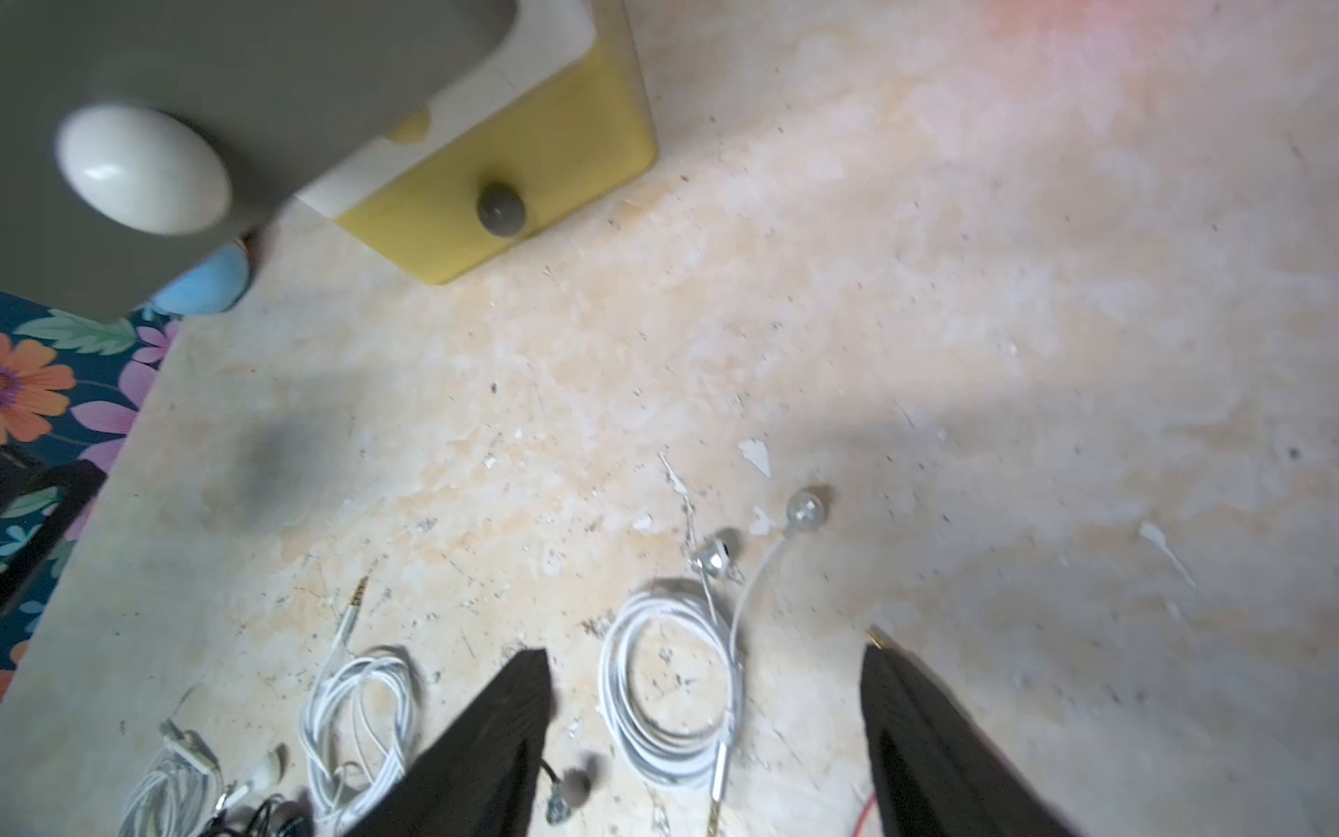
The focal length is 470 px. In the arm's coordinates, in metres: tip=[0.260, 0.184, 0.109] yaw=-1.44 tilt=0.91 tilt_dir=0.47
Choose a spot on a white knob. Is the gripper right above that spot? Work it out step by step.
White knob: at (137, 164)
Spot straight below the gripper: (798, 644)
Gap right in the picture ≈ -0.123 m
Gap up in the picture ≈ 0.107 m
Picture right, in the arm's axes = (cos(yaw), sin(yaw)) = (cos(-1.44), sin(-1.44)) = (0.130, -0.991)
Picture up, in the arm's axes = (-sin(yaw), cos(yaw)) = (0.991, 0.130)
Move = gap right × picture right + gap up × picture up = -0.123 × (0.130, -0.991) + 0.107 × (0.991, 0.130) = (0.090, 0.136) m
New position = tip + move = (0.260, 0.184) + (0.090, 0.136) = (0.350, 0.320) m
Distance to move = √(0.090² + 0.136²) = 0.163 m
Lined up (within 0.02 m)? 0.163 ≥ 0.02, so no
